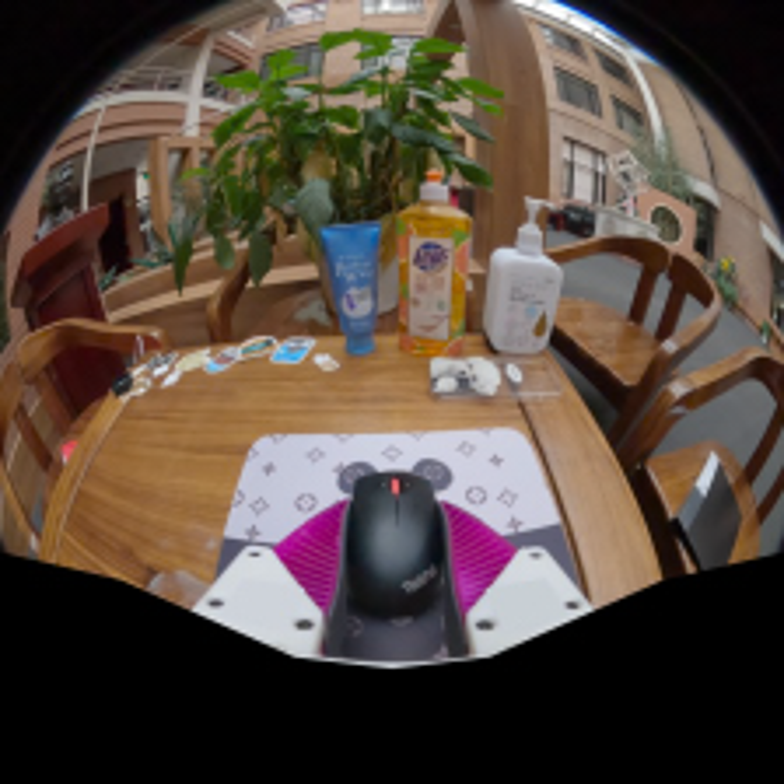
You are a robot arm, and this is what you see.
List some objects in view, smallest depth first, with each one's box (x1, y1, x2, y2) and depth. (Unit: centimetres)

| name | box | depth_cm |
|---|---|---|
| patterned mouse pad | [217, 427, 578, 662] | 23.4 |
| orange dish soap bottle | [396, 172, 472, 357] | 28.6 |
| blue squeeze tube | [322, 220, 382, 357] | 30.8 |
| white pump bottle | [483, 196, 564, 354] | 31.5 |
| sticker | [315, 354, 340, 371] | 37.5 |
| sticker | [270, 336, 315, 364] | 39.9 |
| sticker | [175, 350, 210, 371] | 40.0 |
| sticker | [203, 346, 242, 374] | 40.0 |
| sticker | [242, 336, 276, 360] | 41.2 |
| wooden chair | [546, 238, 721, 448] | 71.0 |

